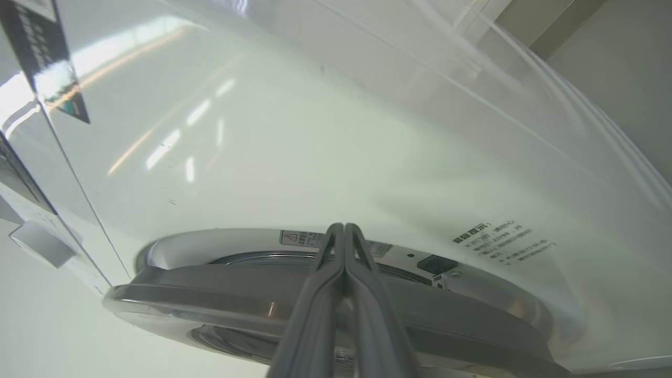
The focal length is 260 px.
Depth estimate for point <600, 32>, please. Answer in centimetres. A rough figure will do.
58
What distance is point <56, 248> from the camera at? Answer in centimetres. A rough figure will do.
27
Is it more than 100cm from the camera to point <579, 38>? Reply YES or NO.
NO.
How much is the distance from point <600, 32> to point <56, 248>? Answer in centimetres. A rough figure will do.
107
